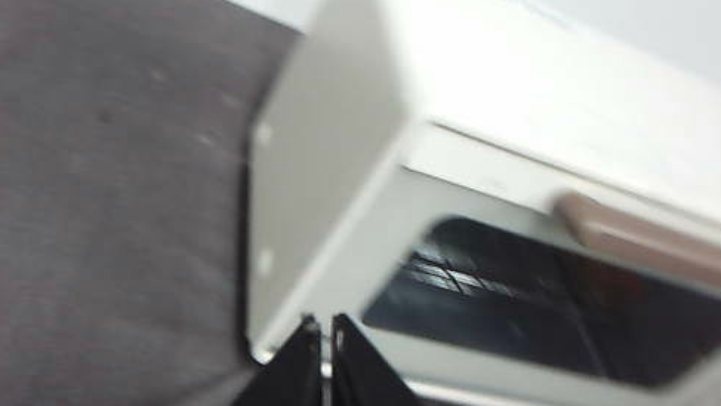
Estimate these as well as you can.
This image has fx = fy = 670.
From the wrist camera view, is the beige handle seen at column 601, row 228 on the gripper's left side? nope
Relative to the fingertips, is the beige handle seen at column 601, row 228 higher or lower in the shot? higher
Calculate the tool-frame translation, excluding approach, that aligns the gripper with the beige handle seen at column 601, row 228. right 112 mm, down 46 mm
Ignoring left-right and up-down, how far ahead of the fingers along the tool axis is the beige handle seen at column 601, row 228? roughly 136 mm
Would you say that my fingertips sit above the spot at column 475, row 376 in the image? yep
